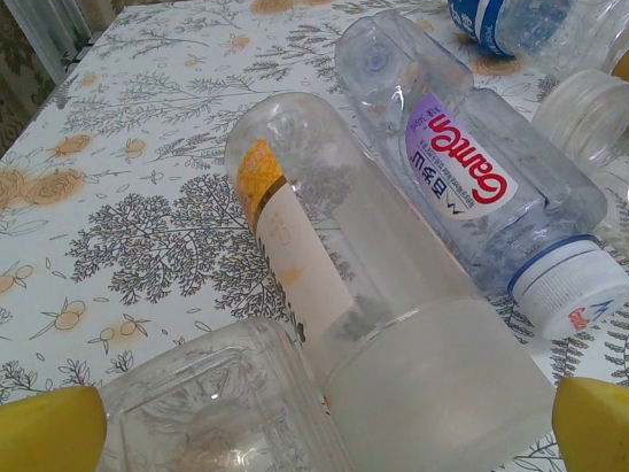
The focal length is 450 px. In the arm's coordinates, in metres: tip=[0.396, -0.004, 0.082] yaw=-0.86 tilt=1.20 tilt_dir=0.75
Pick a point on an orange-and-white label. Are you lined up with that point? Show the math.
Orange-and-white label: pixel (312, 275)
Where the gripper would land, going straight down: (337, 453)
Offset right in the picture: about -0.005 m
Offset up in the picture: about 0.044 m
Picture right, in the arm's axes = (cos(yaw), sin(yaw)) = (cos(-0.86), sin(-0.86)) = (0.652, -0.758)
Picture up, in the arm's axes = (-sin(yaw), cos(yaw)) = (0.758, 0.652)
Move = offset right * picture right + offset up * picture up = -0.005 * (0.652, -0.758) + 0.044 * (0.758, 0.652) = (0.030, 0.032) m
Target = tip + move = (0.396, -0.004) + (0.030, 0.032) = (0.426, 0.028) m
Length of the move = sqrt(0.030^2 + 0.032^2) = 0.044 m
Lined up (within 0.02 m)? 0.044 >= 0.02, so no
